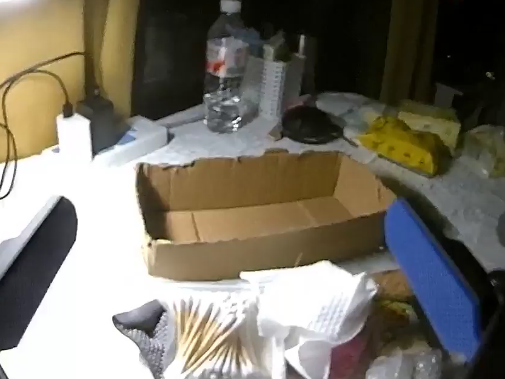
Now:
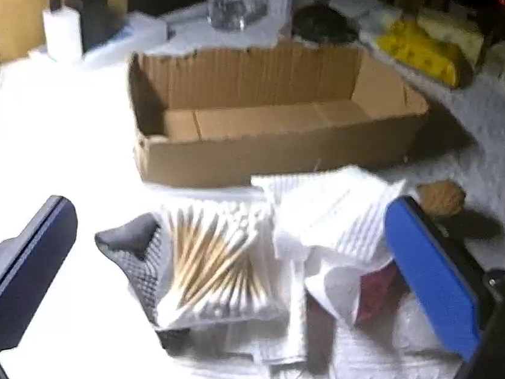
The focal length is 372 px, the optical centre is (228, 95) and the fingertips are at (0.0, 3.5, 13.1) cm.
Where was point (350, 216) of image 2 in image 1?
[319, 303]
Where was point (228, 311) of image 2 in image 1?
[221, 376]
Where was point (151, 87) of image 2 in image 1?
[155, 192]
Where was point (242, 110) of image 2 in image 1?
[235, 211]
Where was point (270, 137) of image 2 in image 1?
[257, 239]
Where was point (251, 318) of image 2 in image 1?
out of view
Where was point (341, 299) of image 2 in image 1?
[314, 367]
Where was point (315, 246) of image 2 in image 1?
[293, 326]
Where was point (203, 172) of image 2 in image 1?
[200, 268]
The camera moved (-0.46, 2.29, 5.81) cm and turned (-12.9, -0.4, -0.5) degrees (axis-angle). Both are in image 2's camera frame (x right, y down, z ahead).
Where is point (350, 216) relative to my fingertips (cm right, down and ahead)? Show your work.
Match in image 1: (319, 303)
Lens distortion: too large to triangulate
Depth by eye ~ 19.6 cm
Right of the camera ~ 6.9 cm
Down from the camera ~ 6.9 cm
Offset = (right, down, depth) - fingertips = (6.9, 6.9, 19.6) - (0.0, 3.5, 13.1) = (6.9, 3.4, 6.5) cm
If I closed now, would that point be between the fingertips? no
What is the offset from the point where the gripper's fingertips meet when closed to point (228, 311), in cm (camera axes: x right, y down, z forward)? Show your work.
Match in image 1: (221, 376)
Lens distortion: too large to triangulate
Depth by eye ~ 17.4 cm
Right of the camera ~ 0.0 cm
Down from the camera ~ 11.5 cm
Offset = (right, down, depth) - fingertips = (0.0, 11.5, 17.4) - (0.0, 3.5, 13.1) = (0.0, 8.0, 4.3) cm
If I closed now, would that point be between the fingertips? no
